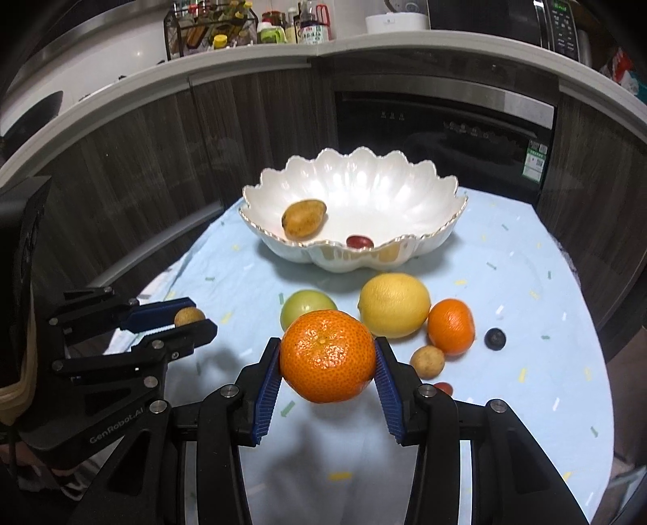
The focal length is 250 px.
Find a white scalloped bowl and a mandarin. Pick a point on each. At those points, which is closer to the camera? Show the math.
White scalloped bowl: pixel (387, 199), depth ≈ 36.6 cm
Mandarin: pixel (326, 358), depth ≈ 9.2 cm
Depths: 9.2 < 36.6
Closer: mandarin
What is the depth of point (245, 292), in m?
0.259
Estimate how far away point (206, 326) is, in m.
0.141
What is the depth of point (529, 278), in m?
0.231
